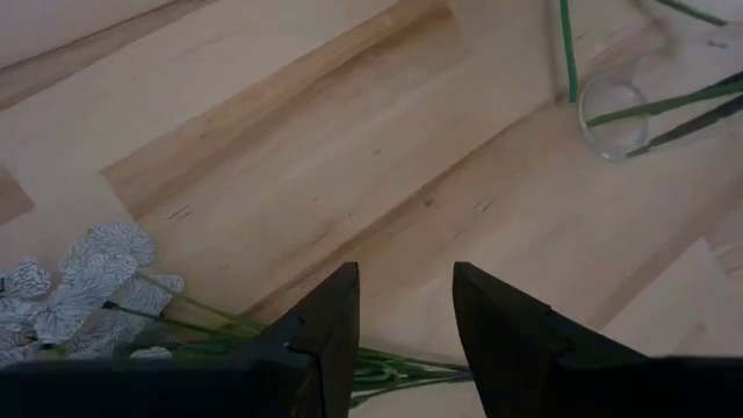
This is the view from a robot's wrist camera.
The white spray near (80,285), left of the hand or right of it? Confirmed: left.
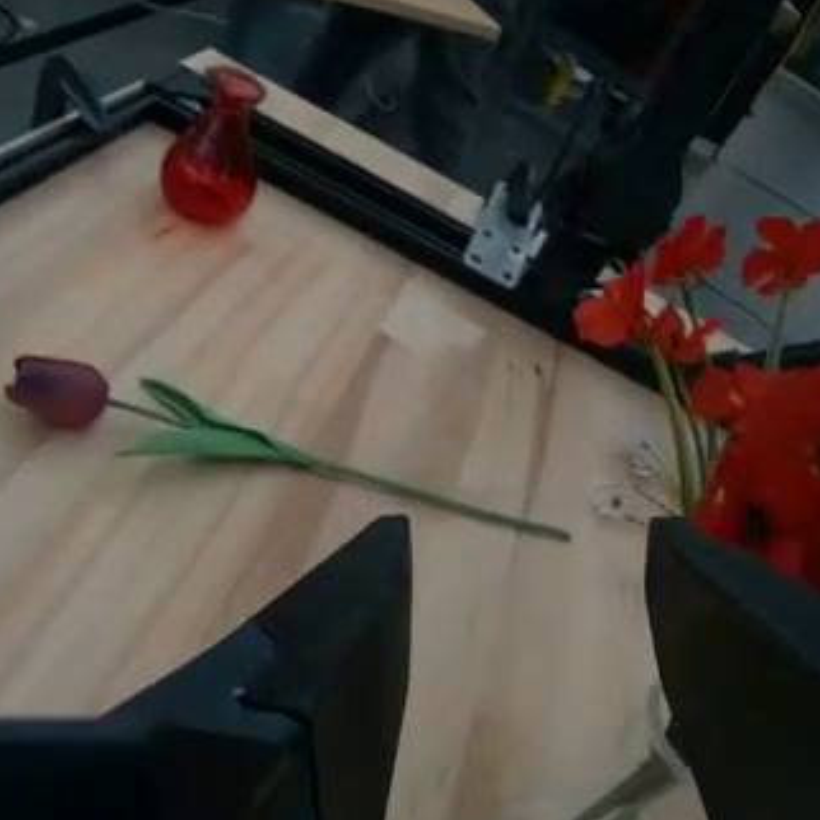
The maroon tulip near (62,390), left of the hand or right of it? Confirmed: left.
